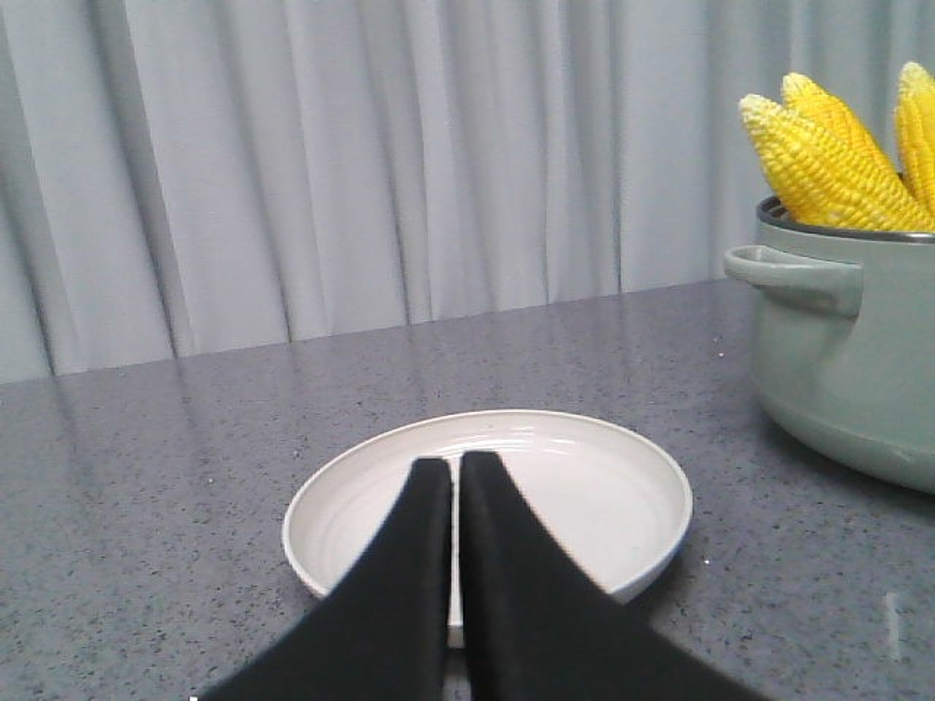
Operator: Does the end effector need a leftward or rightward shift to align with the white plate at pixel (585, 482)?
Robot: I'd say right.
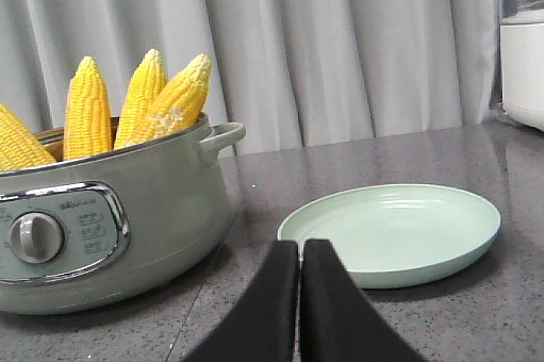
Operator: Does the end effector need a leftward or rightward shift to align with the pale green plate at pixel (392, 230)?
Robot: I'd say right.
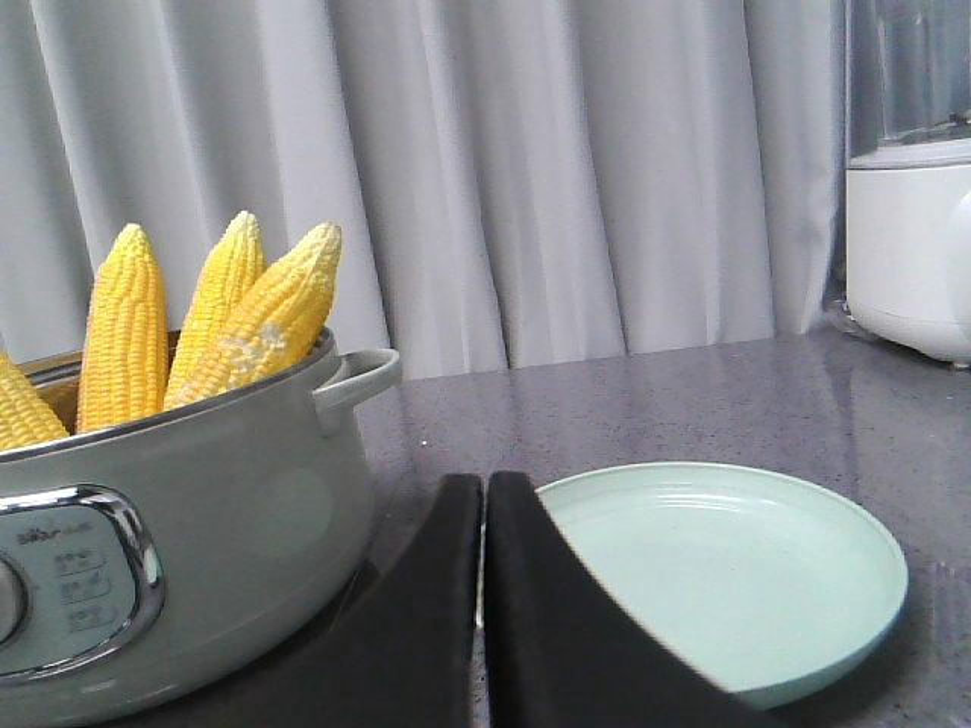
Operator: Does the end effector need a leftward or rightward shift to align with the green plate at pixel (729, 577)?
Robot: I'd say right.
